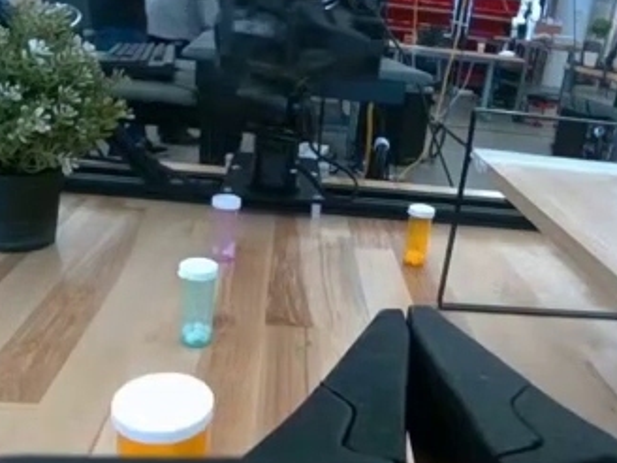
Query: what depth is point [202, 270] at
I need it in millimeters.
Result: 434 mm
Query: Tell me how far into the scene point [538, 2] sits, measured from the camera. I need it in millimeters.
Result: 4094 mm
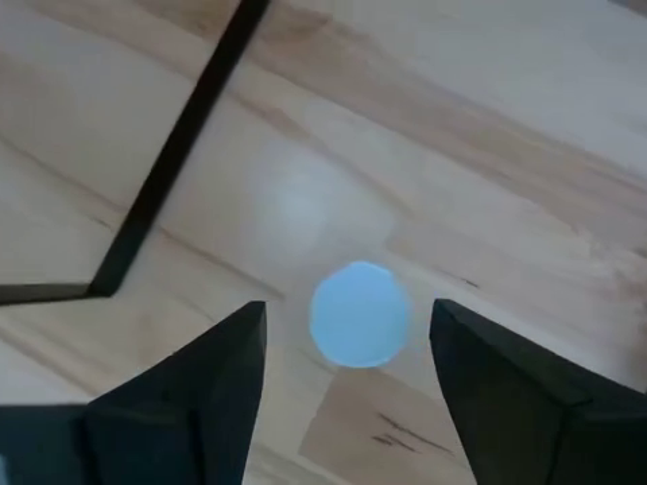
Query: what depth is point [422, 113] at
I need it in millimeters.
Result: 179 mm
Query: Tell me how far into the scene point [523, 80] sits, measured from the camera. I need it in millimeters.
Result: 179 mm
